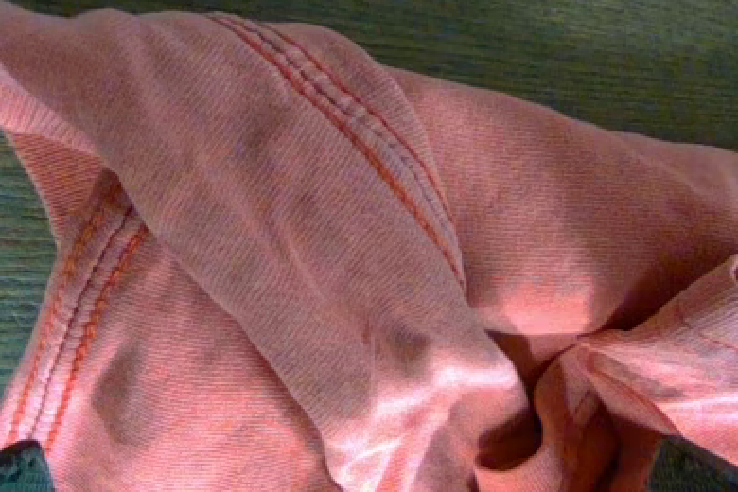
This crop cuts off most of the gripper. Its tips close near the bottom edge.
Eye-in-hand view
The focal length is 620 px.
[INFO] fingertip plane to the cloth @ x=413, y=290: 1.0 centimeters
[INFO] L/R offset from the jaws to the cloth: right by 1.0 centimeters
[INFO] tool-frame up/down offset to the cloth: up by 2.7 centimeters
